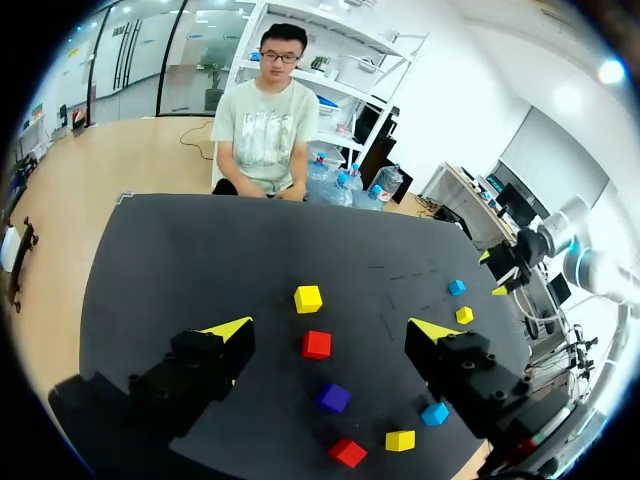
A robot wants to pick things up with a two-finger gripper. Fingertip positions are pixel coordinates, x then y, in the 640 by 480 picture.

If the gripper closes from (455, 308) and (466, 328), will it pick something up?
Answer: Yes

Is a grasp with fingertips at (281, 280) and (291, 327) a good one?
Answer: No

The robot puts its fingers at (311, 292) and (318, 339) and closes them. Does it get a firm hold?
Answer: No

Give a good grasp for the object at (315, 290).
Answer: [[303, 283], [309, 323]]

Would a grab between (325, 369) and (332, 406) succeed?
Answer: No

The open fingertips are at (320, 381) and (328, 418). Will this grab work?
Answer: Yes

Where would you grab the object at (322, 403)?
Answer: [[318, 415], [337, 381]]

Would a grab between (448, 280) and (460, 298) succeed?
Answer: Yes

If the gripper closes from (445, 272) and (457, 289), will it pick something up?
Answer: No

